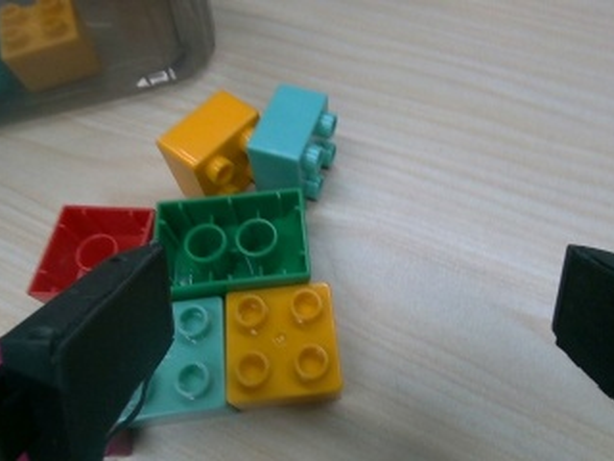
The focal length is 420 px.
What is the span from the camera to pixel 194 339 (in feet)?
0.39

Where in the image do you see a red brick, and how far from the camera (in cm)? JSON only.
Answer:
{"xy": [93, 248], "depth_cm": 13.7}

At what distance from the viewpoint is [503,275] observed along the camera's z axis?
5.77 inches

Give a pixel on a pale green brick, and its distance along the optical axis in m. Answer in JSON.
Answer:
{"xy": [188, 369], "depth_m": 0.115}

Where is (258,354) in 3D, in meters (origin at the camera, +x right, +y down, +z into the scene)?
(-0.013, 0.034, 0.114)

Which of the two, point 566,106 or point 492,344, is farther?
point 566,106

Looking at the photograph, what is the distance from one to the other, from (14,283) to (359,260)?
0.412 ft

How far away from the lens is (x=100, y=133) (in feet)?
0.62

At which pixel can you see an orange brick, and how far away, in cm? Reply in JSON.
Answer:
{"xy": [208, 143], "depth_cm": 14.1}

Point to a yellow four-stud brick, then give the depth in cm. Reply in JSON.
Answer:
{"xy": [283, 344], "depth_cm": 11.9}

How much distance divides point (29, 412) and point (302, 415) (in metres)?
0.09

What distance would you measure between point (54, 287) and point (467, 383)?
132mm

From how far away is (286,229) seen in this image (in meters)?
0.14

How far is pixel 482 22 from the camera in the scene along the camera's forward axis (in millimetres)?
215

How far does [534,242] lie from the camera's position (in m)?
0.15

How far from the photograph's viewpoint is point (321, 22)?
0.22 meters

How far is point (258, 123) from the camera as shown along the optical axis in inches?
5.66

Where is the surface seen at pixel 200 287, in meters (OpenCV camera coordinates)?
(-0.031, 0.017, 0.123)

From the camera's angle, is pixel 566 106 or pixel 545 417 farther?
pixel 566 106

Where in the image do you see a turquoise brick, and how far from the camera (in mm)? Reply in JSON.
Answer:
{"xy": [288, 137], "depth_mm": 141}

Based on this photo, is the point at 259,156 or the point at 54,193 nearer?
the point at 259,156
